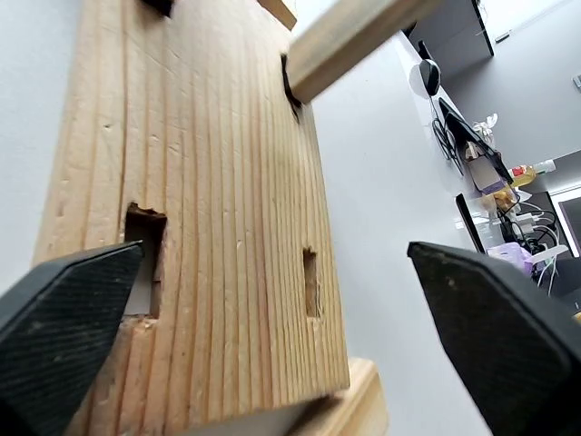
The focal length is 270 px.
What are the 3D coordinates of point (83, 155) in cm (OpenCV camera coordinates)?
(-6.3, -2.4, 8.6)

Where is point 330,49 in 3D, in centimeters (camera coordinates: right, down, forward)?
(2.4, -9.8, 14.7)

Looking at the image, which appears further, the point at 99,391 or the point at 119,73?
the point at 119,73

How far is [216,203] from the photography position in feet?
0.37

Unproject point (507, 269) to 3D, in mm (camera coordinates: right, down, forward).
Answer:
(50, 8, 62)

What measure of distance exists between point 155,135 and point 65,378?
82mm

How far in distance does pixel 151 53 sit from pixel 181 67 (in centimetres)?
1.2

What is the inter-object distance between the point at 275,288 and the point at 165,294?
4.7cm

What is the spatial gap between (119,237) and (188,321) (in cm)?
3.5

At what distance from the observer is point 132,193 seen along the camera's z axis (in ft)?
0.30

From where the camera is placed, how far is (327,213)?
165mm

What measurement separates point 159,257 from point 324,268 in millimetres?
85

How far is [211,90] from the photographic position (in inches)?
4.98

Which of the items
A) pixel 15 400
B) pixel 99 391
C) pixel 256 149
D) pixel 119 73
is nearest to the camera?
pixel 15 400

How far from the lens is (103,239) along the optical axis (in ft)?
0.28

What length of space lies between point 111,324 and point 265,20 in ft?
0.61

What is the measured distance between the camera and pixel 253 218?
0.12 m

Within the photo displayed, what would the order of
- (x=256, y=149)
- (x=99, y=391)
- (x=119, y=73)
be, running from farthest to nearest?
(x=256, y=149) > (x=119, y=73) > (x=99, y=391)

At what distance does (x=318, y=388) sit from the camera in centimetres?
12.4

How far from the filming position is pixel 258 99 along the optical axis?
148 mm

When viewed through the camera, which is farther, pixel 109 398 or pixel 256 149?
pixel 256 149

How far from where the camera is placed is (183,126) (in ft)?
0.37

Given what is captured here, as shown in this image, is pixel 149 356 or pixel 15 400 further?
pixel 149 356
